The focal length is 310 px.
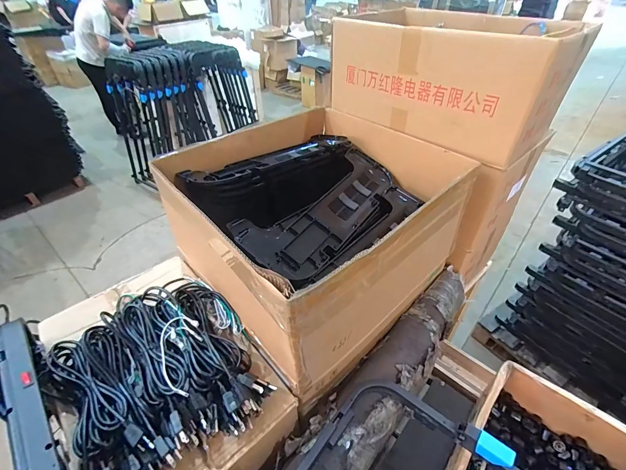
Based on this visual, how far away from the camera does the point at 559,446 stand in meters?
0.674

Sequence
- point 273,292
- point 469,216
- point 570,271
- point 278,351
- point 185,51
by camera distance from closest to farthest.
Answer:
point 273,292 < point 278,351 < point 469,216 < point 570,271 < point 185,51

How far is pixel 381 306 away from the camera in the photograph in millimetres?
653

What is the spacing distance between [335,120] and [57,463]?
0.957 m

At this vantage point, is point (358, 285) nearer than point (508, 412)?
Yes

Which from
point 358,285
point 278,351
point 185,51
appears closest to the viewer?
point 358,285

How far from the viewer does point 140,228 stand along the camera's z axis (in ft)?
7.889

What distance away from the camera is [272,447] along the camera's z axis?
1.983 feet

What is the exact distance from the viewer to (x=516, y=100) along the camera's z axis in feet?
2.067

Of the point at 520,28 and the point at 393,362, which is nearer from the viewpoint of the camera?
the point at 393,362

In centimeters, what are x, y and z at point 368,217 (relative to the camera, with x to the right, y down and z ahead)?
(13.9, -4.3, 77.8)

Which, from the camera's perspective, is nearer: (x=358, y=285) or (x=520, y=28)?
(x=358, y=285)

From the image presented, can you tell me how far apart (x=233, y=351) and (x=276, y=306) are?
231 millimetres

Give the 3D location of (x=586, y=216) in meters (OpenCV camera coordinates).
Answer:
(0.993, -0.068, 1.138)

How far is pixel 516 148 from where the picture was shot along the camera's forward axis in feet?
2.277

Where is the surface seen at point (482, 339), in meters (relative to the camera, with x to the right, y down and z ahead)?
(0.896, 0.551, 1.657)

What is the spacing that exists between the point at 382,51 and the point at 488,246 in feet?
2.259

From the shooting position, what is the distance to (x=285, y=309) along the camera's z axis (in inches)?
17.29

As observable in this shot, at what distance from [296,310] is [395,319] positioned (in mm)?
423

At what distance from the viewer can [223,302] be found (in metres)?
0.729

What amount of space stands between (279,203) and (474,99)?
497mm

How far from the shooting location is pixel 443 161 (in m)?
0.757

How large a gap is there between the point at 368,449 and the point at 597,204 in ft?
3.801
